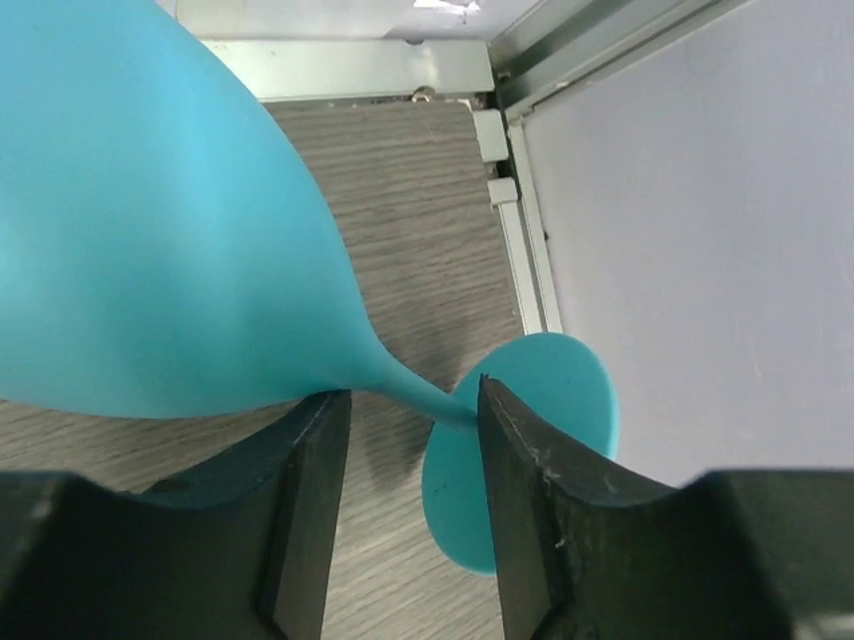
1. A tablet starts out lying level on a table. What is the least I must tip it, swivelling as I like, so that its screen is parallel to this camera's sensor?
about 29 degrees
